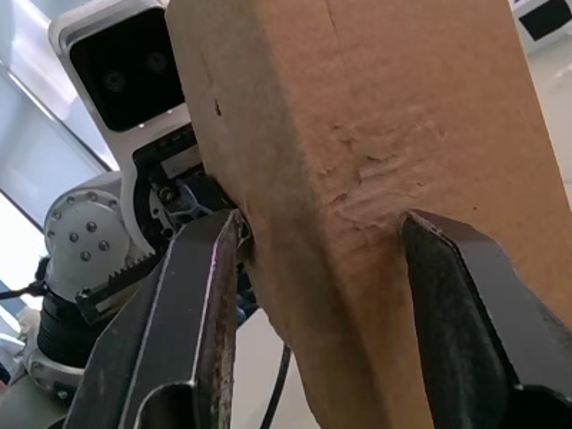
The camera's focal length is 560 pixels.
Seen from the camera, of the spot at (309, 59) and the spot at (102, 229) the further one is the spot at (102, 229).
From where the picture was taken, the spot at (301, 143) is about 9 cm away.
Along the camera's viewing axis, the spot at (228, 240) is 8 cm out.
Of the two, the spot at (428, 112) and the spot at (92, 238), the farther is the spot at (92, 238).
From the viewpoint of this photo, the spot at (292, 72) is 10 cm away.
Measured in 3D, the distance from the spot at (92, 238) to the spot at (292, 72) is 21 cm.
